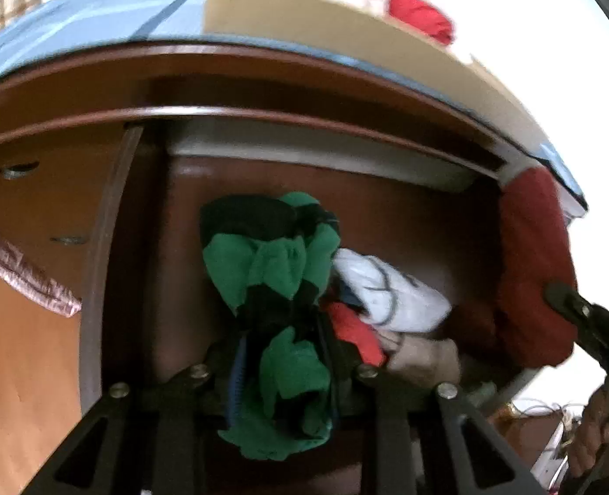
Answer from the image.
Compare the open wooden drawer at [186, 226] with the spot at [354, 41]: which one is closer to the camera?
the spot at [354, 41]
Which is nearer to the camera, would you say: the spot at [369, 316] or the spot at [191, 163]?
the spot at [369, 316]
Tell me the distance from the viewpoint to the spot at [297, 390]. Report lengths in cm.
7.9 centimetres
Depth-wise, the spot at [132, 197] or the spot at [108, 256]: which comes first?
the spot at [108, 256]
